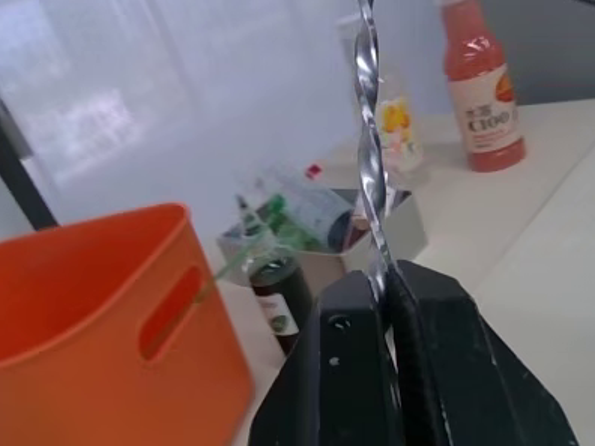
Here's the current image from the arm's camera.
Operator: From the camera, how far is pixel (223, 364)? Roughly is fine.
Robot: 391mm
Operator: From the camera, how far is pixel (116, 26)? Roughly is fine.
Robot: 795mm
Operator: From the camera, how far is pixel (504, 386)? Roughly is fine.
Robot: 63mm
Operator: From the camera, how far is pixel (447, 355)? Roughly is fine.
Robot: 67mm
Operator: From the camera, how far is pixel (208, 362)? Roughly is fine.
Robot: 375mm
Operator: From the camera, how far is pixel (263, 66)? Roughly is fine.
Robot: 948mm
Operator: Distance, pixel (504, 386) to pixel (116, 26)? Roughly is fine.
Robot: 826mm
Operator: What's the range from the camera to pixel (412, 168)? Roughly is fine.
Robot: 631mm
